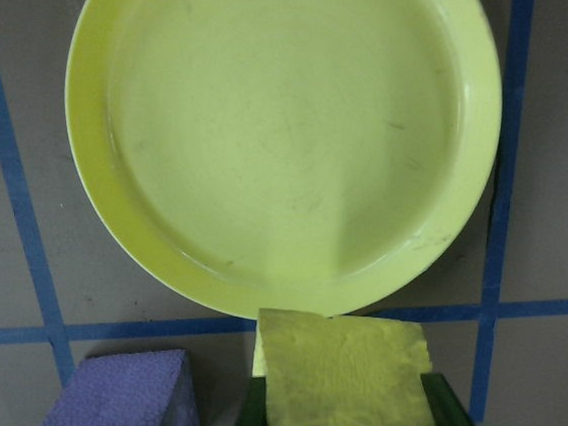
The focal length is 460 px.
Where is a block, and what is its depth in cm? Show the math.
Location: (123, 404)
Endpoints: (50, 411), (195, 407)
Size in pixels = √((195 - 50)² + (411 - 407)²) = 145 px
Actual size ≈ 7.2 cm
Depth = focal length × actual size / size in pixels = 460 × 7.2 / 145 = 22.8 cm
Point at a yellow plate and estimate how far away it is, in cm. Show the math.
Location: (284, 145)
Endpoints: (73, 152), (494, 152)
Size in pixels = 494 - 73 = 421 px
Actual size ≈ 18.8 cm
Depth = focal length × actual size / size in pixels = 460 × 18.8 / 421 = 20.5 cm
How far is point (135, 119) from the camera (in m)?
0.213
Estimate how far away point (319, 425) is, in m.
0.123
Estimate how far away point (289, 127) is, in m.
0.218
